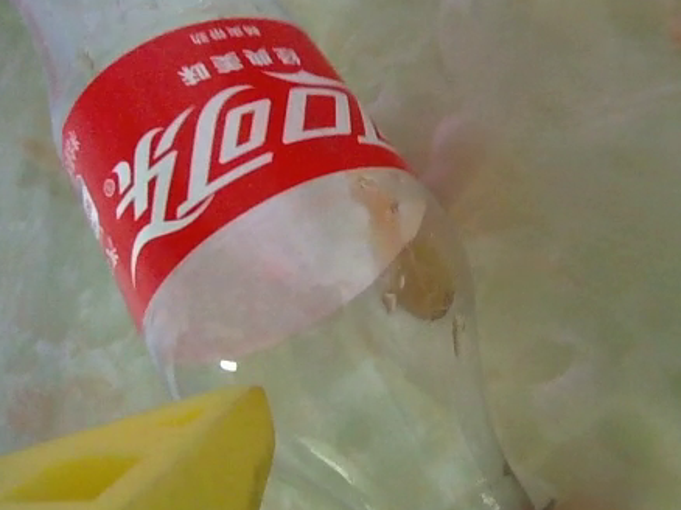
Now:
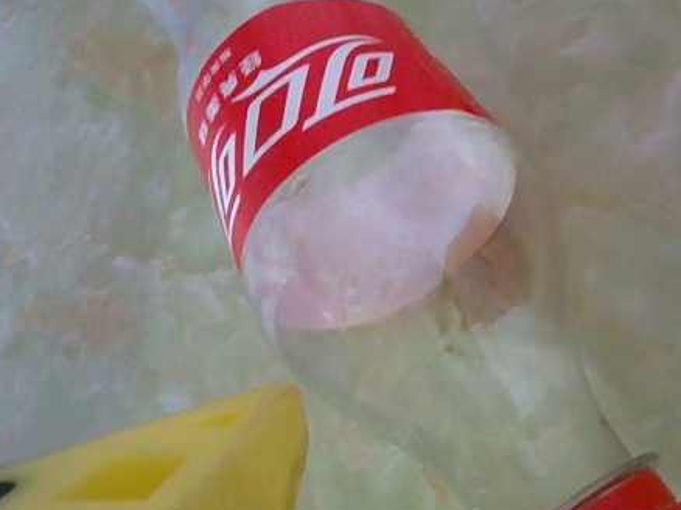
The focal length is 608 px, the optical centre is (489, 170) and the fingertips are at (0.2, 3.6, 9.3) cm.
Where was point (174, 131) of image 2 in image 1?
[83, 219]
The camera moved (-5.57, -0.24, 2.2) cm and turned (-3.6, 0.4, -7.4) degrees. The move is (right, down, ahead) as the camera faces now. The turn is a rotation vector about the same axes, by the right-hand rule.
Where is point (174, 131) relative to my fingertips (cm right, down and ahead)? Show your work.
In image 1: (83, 219)
Lens distortion: small
With the camera's turn undone = (83, 219) rotated by (3.6, -0.4, 7.4) degrees = (77, 128)
Shift in x = 77 − 174 = -97 px
Pixels from centre = 77 − 489 = -412 px
Depth = (focal length × move right − pixels from centre × move ahead) ÷ shift = (608 × (-5.57) − (-412) × 2.2) ÷ (-97) = (-3386.56 − (-906.4)) ÷ (-97) = -2480.16 ÷ (-97) = 25.6 cm
Right of the camera = (x − centre x) × depth ÷ focal length = (174 − 489) × 25.6 ÷ 608 = -13.3 cm
Down from the camera = (y − centre y) × depth ÷ focal length = (131 − 170) × 25.6 ÷ 608 = -1.6 cm
Offset = (right, down, depth) − fingertips = (-13.3, -1.6, 25.6) − (0.2, 3.6, 9.3) = (-13.5, -5.2, 16.3) cm
Would closing now pinch that exact spot? no
